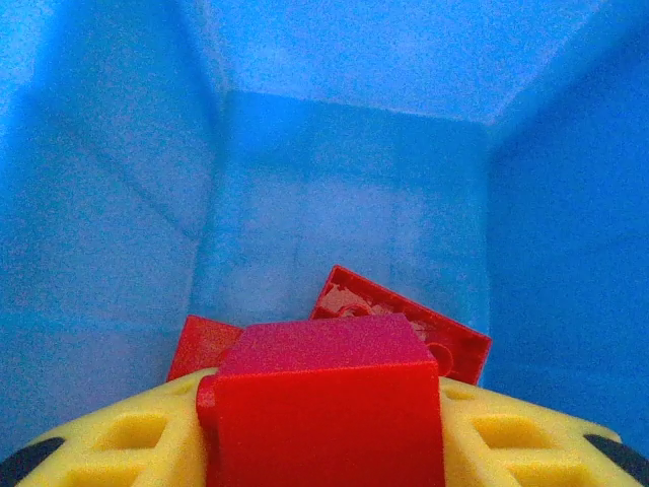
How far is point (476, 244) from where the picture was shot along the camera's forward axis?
0.575 feet

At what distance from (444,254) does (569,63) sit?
8.3cm

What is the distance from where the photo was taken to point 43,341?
0.261 feet

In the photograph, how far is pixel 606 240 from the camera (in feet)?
0.375

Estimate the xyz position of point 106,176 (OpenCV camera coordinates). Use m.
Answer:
(-0.050, -0.016, 0.094)

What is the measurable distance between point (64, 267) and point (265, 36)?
0.358ft

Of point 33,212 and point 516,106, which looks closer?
point 33,212

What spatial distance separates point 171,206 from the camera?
0.134 meters

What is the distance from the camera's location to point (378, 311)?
0.156m

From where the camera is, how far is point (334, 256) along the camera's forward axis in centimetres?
17.2

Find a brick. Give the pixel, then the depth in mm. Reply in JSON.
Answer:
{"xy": [325, 406], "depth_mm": 67}

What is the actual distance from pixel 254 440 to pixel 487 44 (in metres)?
0.150

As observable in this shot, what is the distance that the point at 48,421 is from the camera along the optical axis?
3.29 inches

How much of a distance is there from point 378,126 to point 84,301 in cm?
14.2

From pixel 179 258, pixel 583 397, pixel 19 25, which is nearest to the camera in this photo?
pixel 19 25

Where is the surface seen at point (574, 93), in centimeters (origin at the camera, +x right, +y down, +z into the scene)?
(8.7, -5.2, 13.5)

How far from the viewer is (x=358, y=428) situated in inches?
2.66

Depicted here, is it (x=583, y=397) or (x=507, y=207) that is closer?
(x=583, y=397)
